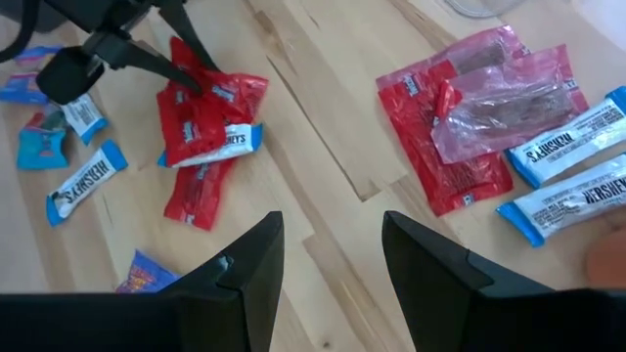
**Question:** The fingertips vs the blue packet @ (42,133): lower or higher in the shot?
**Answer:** lower

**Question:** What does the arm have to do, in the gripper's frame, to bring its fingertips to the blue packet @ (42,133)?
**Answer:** 11.5 inches left, 0.8 inches down, 8.9 inches forward

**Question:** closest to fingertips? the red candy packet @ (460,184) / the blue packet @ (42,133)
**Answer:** the red candy packet

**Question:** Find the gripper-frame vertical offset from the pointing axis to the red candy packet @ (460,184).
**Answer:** 1.3 inches down

